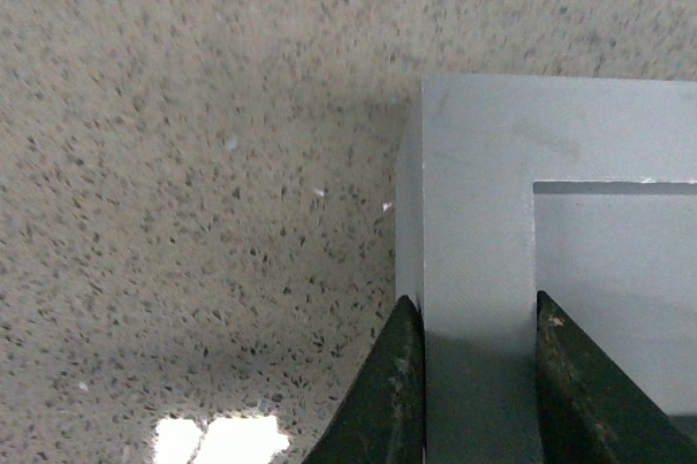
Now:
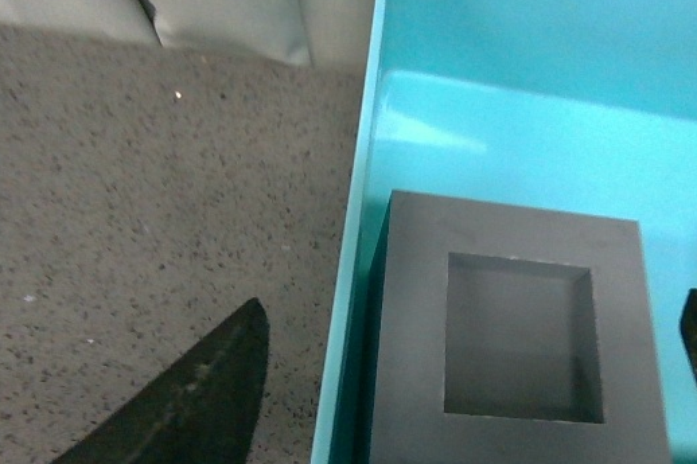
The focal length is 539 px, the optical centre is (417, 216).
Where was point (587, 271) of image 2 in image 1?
moved
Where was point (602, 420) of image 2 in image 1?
moved
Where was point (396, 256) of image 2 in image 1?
moved
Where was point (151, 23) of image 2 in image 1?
out of view
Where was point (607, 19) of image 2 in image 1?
out of view
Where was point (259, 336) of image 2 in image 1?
on the gripper
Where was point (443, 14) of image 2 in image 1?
out of view
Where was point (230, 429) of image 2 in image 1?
on the gripper
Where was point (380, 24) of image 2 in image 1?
out of view
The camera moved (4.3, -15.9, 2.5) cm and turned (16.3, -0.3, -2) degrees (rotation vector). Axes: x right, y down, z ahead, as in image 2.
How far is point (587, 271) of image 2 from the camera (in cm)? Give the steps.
Same point in image 1: it moved, so can't triangulate
Depth: about 18.0 cm
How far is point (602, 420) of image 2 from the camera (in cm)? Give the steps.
Same point in image 1: it moved, so can't triangulate
Depth: about 15.8 cm
